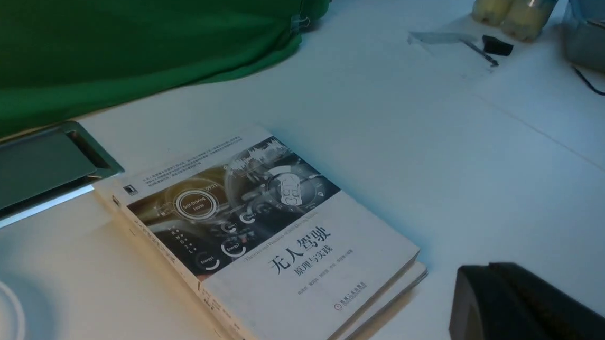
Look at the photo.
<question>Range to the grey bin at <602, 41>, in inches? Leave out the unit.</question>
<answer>28.2</answer>
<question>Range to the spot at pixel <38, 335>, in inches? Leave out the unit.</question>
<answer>15.2</answer>
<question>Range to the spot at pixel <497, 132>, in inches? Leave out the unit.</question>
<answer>24.8</answer>
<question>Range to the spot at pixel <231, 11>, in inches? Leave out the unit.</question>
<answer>24.1</answer>
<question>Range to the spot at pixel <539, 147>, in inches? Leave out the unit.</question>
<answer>24.3</answer>
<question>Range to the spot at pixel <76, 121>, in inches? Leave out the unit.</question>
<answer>23.0</answer>
